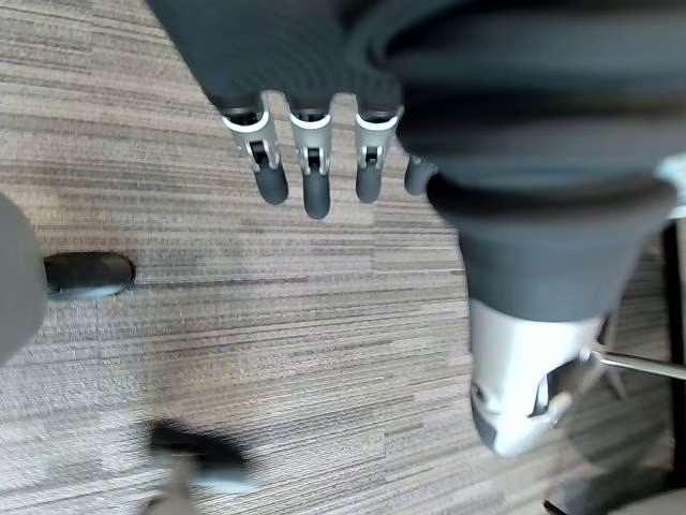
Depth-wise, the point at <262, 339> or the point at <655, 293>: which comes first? The point at <262, 339>
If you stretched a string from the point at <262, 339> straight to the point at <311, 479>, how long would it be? Approx. 28.3 cm
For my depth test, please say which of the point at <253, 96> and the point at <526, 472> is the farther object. The point at <526, 472>
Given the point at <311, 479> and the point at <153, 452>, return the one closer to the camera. The point at <153, 452>
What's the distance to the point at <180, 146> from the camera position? Approx. 54.3 cm
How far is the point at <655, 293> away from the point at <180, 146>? Approx. 140.2 cm
